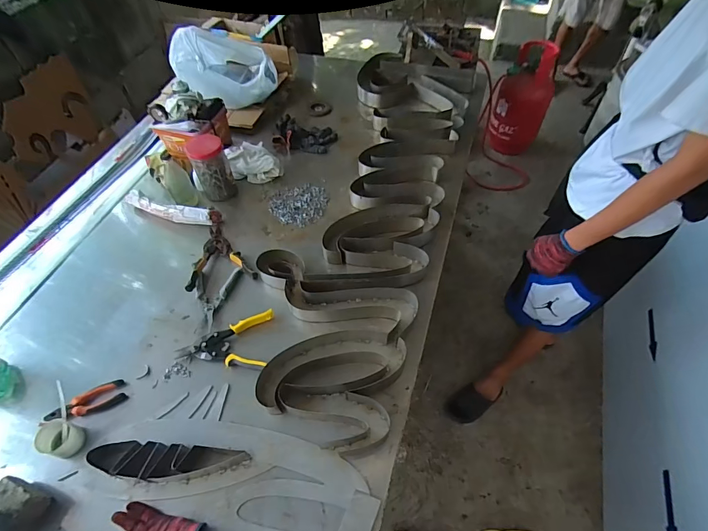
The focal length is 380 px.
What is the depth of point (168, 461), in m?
0.70
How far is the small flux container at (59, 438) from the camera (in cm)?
78.0
